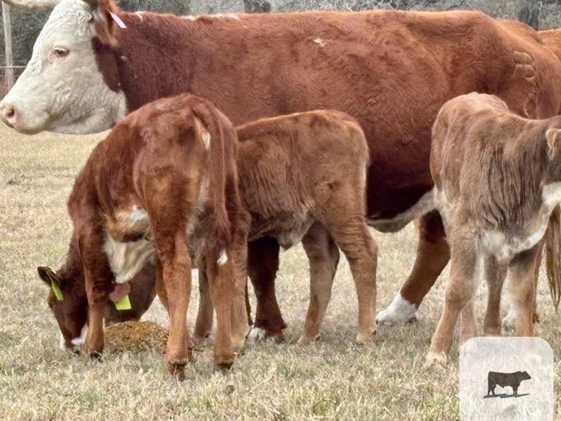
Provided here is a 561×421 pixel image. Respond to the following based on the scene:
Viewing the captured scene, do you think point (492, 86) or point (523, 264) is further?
point (492, 86)

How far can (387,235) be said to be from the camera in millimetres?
12141

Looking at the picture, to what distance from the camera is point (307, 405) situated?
5057mm

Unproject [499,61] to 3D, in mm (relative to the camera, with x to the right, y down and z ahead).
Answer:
(1401, -956, 7599)

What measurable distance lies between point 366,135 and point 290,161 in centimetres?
78

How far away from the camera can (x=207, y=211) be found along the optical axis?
571cm

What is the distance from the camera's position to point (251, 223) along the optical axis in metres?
6.83

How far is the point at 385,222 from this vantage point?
7804mm

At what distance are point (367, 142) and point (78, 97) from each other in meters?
1.82

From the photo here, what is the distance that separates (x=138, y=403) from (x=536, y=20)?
35.6 m

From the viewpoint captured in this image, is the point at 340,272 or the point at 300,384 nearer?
the point at 300,384

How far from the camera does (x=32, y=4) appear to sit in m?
7.32

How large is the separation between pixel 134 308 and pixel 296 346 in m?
1.10

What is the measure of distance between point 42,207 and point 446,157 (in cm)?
814

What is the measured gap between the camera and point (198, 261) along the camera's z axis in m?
6.22

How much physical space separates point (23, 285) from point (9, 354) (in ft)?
8.66

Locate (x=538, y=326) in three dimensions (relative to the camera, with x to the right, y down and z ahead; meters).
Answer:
(1.61, 0.73, 7.42)

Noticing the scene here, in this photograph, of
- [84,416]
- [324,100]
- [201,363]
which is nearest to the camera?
[84,416]

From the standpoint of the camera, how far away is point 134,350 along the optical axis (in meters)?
6.52

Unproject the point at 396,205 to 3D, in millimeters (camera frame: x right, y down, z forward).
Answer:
(752, -29, 7669)

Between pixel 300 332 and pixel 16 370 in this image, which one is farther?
pixel 300 332

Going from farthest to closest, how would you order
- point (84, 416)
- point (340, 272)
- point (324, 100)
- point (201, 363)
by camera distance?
point (340, 272)
point (324, 100)
point (201, 363)
point (84, 416)

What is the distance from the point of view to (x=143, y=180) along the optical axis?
570 cm
